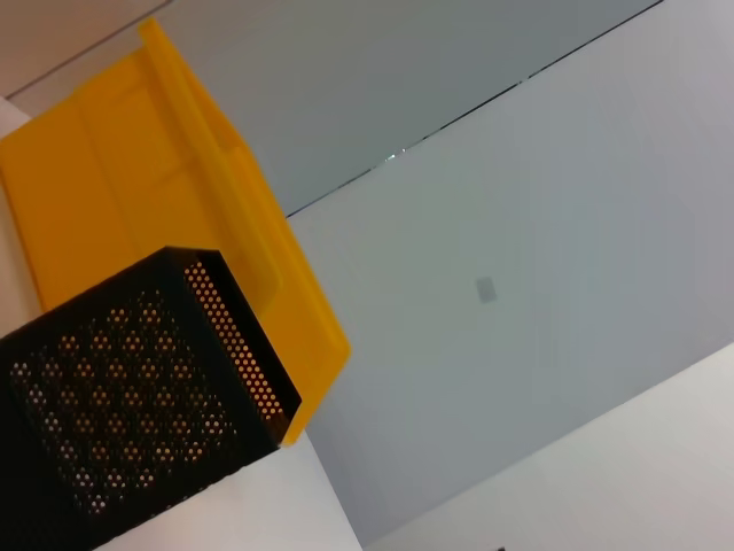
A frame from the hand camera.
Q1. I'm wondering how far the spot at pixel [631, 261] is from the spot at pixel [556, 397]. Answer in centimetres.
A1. About 18.8 centimetres apart.

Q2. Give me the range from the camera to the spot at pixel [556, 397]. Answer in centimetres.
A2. About 84.9 centimetres.

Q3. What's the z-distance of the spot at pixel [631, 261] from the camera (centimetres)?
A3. It's 84.8 centimetres away.

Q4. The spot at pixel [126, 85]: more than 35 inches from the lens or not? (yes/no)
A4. No.

